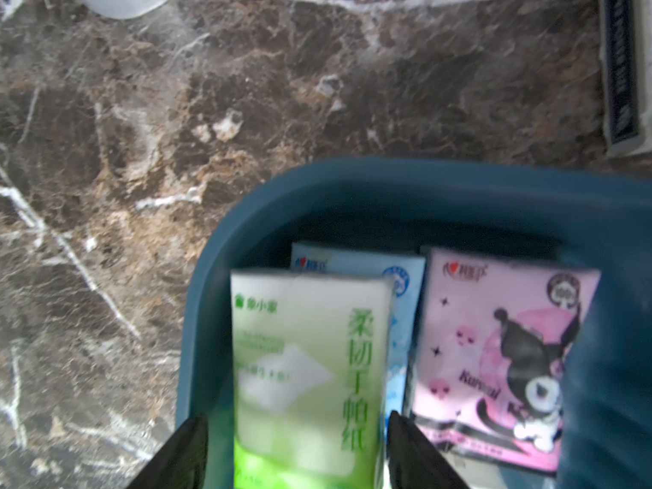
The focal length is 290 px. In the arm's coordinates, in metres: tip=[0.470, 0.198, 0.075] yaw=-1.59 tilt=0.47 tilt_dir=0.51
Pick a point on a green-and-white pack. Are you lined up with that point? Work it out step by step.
Green-and-white pack: pixel (310, 323)
Going straight down, the gripper lands at: (295, 428)
Error right in the picture ≈ 0.005 m
Error up in the picture ≈ 0.034 m
Picture right, in the arm's axes = (cos(yaw), sin(yaw)) = (cos(-1.59), sin(-1.59)) = (-0.019, -1.000)
Picture up, in the arm's axes = (-sin(yaw), cos(yaw)) = (1.000, -0.019)
Move = error right · picture right + error up · picture up = 0.005 · (-0.019, -1.000) + 0.034 · (1.000, -0.019) = (0.034, -0.006) m
Target = tip + move = (0.470, 0.198) + (0.034, -0.006) = (0.504, 0.192) m
Length of the move = √(0.034² + (-0.006)²) = 0.035 m
Lined up (within 0.02 m)? 0.035 ≥ 0.02, so no
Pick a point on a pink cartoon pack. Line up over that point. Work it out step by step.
Pink cartoon pack: pixel (504, 312)
Going straight down, the gripper lands at: (295, 428)
Error right in the picture ≈ 0.064 m
Error up in the picture ≈ 0.036 m
Picture right, in the arm's axes = (cos(yaw), sin(yaw)) = (cos(-1.59), sin(-1.59)) = (-0.019, -1.000)
Picture up, in the arm's axes = (-sin(yaw), cos(yaw)) = (1.000, -0.019)
Move = error right · picture right + error up · picture up = 0.064 · (-0.019, -1.000) + 0.036 · (1.000, -0.019) = (0.035, -0.065) m
Target = tip + move = (0.470, 0.198) + (0.035, -0.065) = (0.505, 0.133) m
Length of the move = √(0.035² + (-0.065)²) = 0.074 m
Lined up already (within 0.02 m)? 0.074 ≥ 0.02, so no
